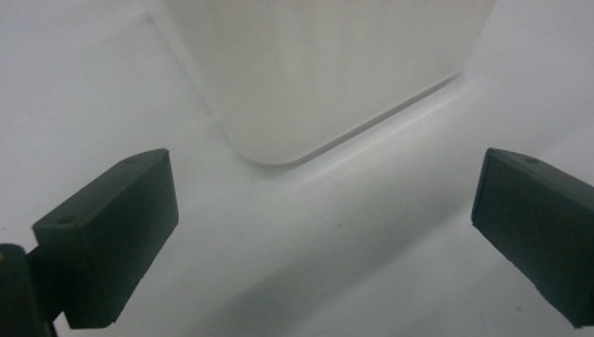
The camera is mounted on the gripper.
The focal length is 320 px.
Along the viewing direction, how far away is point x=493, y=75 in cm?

Roughly 16.6 centimeters.

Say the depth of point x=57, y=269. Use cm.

Roughly 6.1 centimeters from the viewpoint.

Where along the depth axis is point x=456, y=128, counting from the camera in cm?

It's roughly 14.7 centimeters from the lens.

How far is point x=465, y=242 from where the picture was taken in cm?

11.5 centimeters from the camera.

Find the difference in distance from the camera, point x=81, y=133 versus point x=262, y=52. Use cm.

Looks like 8.4 centimeters.

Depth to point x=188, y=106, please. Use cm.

Around 17.7 centimeters.

